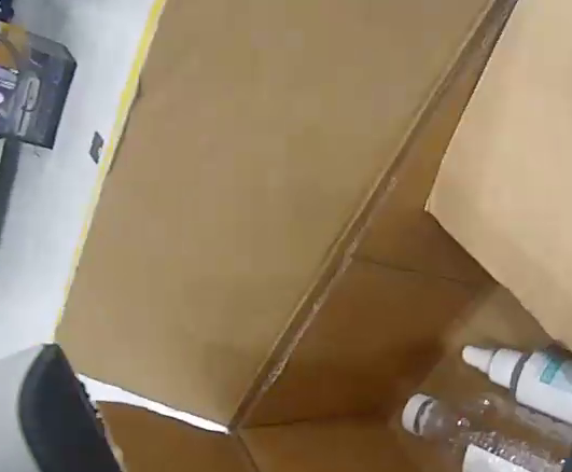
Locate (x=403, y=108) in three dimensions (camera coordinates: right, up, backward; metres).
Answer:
(0.058, 0.062, -0.272)

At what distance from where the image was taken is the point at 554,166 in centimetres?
22.5

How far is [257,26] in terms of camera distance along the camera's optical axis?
25.9 centimetres

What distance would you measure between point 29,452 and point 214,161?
0.211m

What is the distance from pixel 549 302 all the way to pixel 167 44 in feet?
0.697

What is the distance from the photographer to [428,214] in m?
0.310

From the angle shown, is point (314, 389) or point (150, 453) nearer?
point (150, 453)

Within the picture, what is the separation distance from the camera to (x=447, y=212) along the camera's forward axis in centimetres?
28.7

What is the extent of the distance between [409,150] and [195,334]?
165 millimetres

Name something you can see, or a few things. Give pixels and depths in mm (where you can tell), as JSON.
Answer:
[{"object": "white bottle", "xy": [545, 378], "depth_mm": 301}, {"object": "clear plastic bottle", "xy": [493, 458]}]

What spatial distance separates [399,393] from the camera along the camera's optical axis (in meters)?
0.406

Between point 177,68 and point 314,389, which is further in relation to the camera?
point 314,389

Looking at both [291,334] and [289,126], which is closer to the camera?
[289,126]

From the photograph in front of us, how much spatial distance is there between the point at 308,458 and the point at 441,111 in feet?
0.773

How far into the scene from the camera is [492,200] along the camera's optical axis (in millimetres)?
257

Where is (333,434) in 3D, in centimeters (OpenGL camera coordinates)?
(3.5, -14.9, -37.3)

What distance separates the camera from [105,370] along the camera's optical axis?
1.089 feet

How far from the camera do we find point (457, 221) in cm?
28.0
